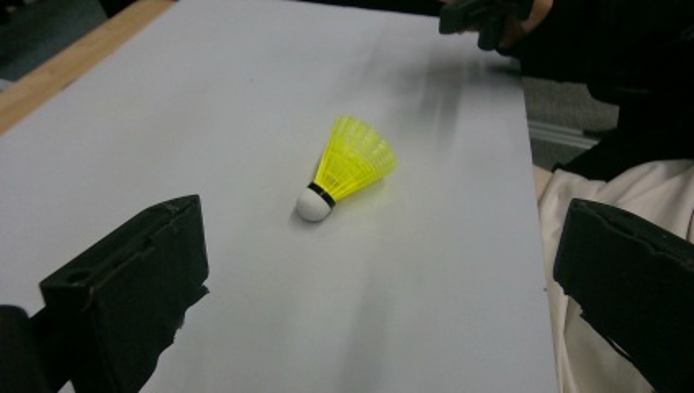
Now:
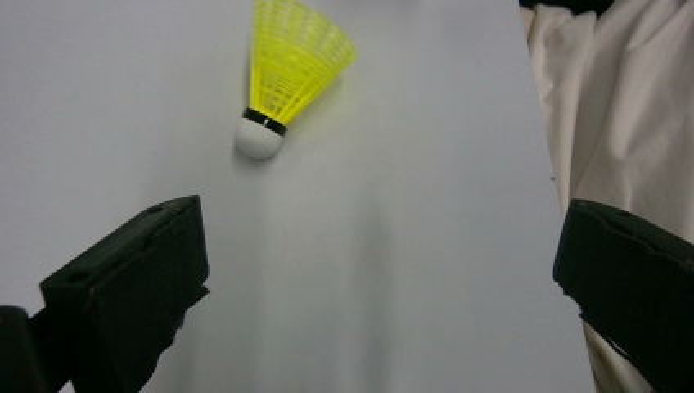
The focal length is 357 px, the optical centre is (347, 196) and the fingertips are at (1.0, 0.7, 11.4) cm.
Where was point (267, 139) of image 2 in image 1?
[319, 205]
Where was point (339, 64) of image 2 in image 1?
[383, 166]
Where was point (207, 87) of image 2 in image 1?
[287, 169]
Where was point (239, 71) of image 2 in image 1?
[313, 163]
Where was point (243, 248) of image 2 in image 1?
[275, 282]
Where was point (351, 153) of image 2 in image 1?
[379, 233]
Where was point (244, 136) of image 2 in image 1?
[303, 199]
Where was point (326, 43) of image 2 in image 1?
[376, 150]
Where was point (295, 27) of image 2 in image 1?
[357, 136]
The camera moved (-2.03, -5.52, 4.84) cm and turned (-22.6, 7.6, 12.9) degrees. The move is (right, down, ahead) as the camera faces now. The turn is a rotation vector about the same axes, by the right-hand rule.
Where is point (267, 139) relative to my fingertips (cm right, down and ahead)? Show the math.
Match in image 1: (319, 205)
Lens distortion: small
With the camera's turn undone = (319, 205) rotated by (22.6, -7.6, -12.9) degrees = (253, 70)
Parallax in y = 70 - 139 = -69 px
Pixels from centre = 70 - 196 = -126 px
Depth = (focal length · move down - pixels from centre · move ahead) / parallax = (357 · (-5.52) - (-126) · 4.84) / (-69) = (-1970.64 - (-609.84)) / (-69) = -1360.8 / (-69) = 19.7 cm
Right of the camera = (x - centre x) · depth / focal length = (267 - 347) · 19.7 / 357 = -4.4 cm
Down from the camera = (y - centre y) · depth / focal length = (139 - 196) · 19.7 / 357 = -3.1 cm
Offset = (right, down, depth) - fingertips = (-4.4, -3.1, 19.7) - (1.0, 0.7, 11.4) = (-5.4, -3.8, 8.3) cm
Between the fingers? no
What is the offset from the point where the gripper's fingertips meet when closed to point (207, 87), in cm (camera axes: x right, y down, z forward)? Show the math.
Match in image 1: (287, 169)
Lens distortion: small
With the camera's turn undone = (287, 169) rotated by (22.6, -7.6, -12.9) degrees = (204, 35)
Parallax in y = 35 - 87 = -52 px
Pixels from centre = 35 - 196 = -161 px
Depth = (focal length · move down - pixels from centre · move ahead) / parallax = (357 · (-5.52) - (-161) · 4.84) / (-52) = (-1970.64 - (-779.24)) / (-52) = -1191.4 / (-52) = 22.9 cm
Right of the camera ≈ -9.1 cm
Down from the camera ≈ -7.1 cm
Offset = (right, down, depth) - fingertips = (-9.1, -7.1, 22.9) - (1.0, 0.7, 11.4) = (-10.1, -7.8, 11.5) cm
Between the fingers? no
